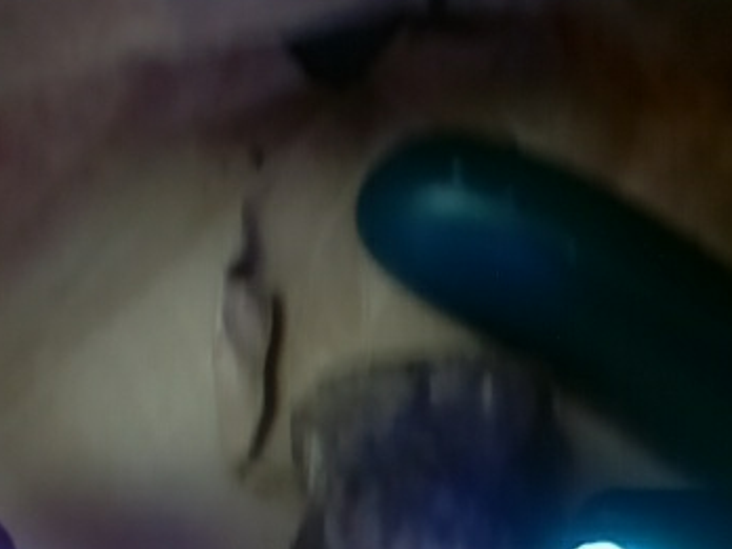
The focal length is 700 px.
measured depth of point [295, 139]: 10.5 cm
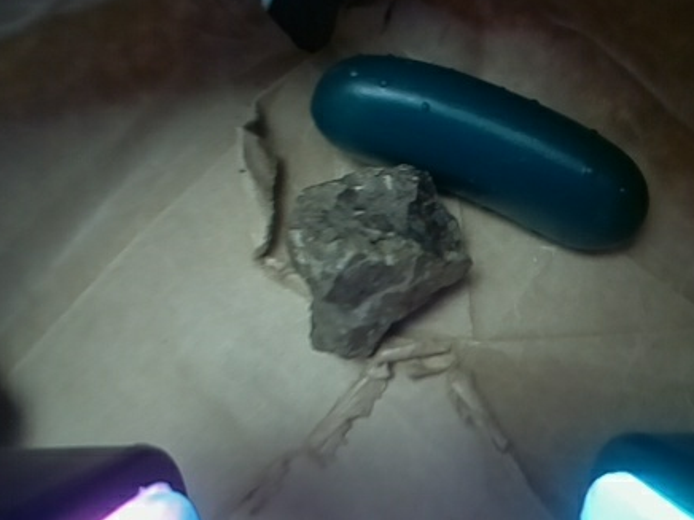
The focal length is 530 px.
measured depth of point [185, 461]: 11.0 cm
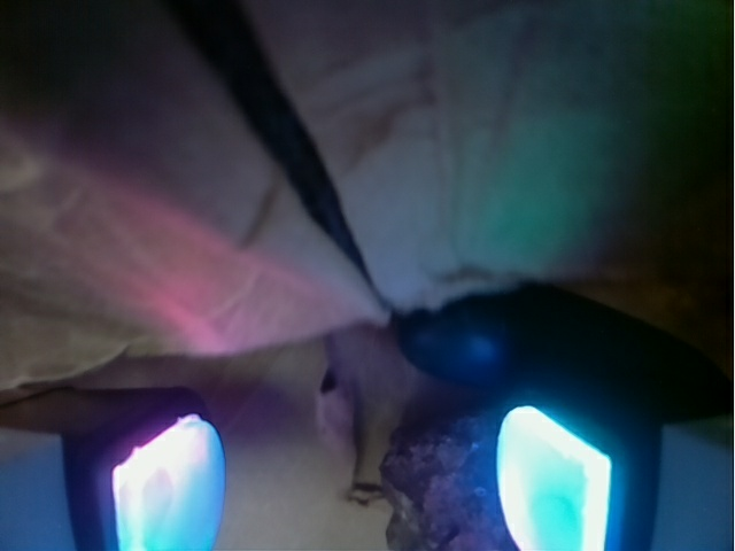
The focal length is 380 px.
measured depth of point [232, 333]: 9.0 cm
